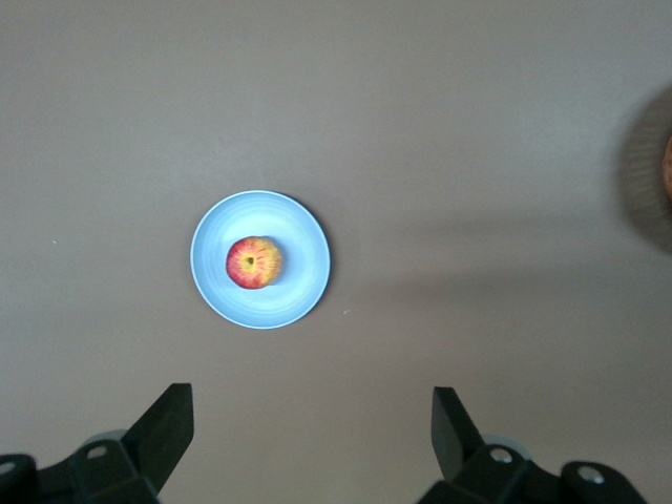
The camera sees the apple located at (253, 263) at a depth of 53.9 centimetres.
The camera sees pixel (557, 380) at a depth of 60.2 centimetres.
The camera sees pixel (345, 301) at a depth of 60.4 centimetres.
